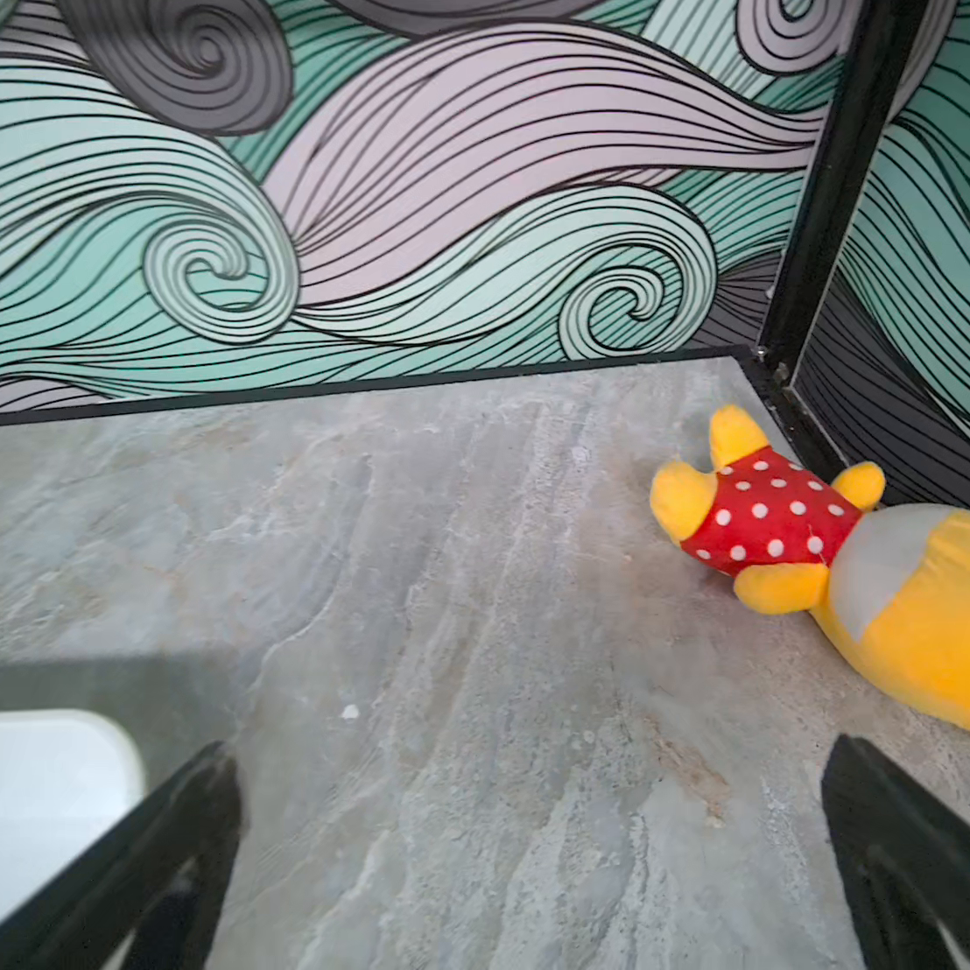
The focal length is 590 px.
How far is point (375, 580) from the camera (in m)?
0.361
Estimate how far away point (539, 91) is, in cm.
42.8
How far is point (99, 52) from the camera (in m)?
0.380
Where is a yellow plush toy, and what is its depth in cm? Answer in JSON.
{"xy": [895, 591], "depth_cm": 27.9}
